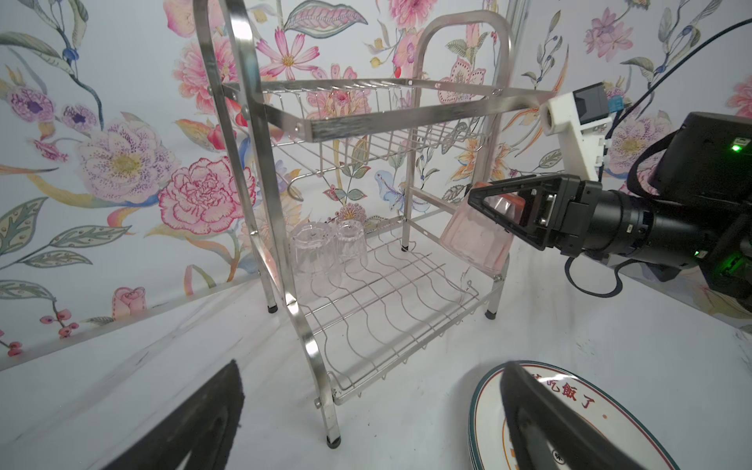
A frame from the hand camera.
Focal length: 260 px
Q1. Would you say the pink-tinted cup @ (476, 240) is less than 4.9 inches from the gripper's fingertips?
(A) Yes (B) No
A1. (B)

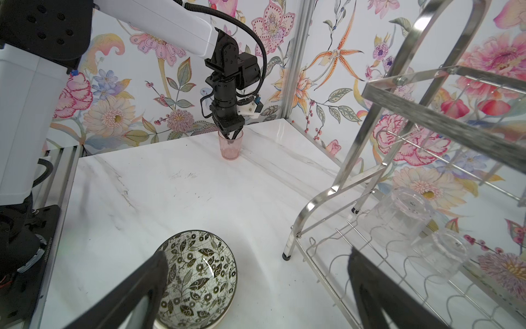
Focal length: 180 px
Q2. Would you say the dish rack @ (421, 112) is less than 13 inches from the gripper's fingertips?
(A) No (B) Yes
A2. (B)

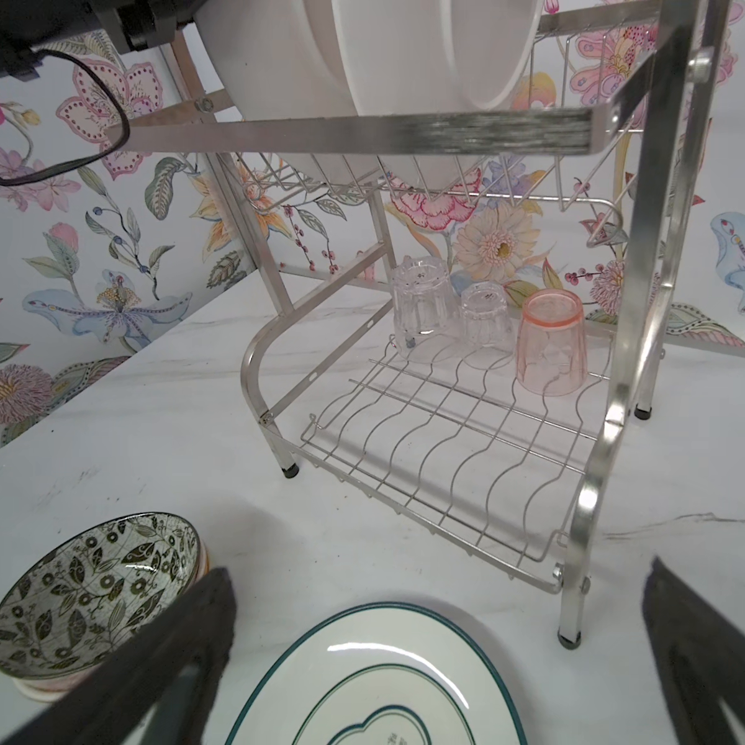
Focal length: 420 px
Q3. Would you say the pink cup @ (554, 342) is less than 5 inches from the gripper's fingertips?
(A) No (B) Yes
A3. (A)

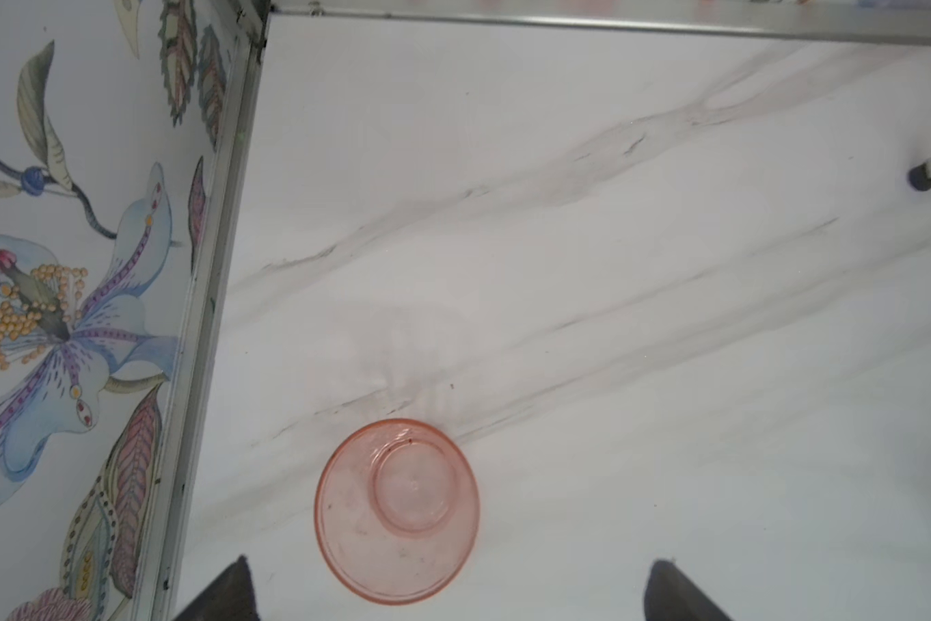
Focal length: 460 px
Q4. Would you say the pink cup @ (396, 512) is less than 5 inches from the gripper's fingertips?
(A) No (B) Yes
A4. (A)

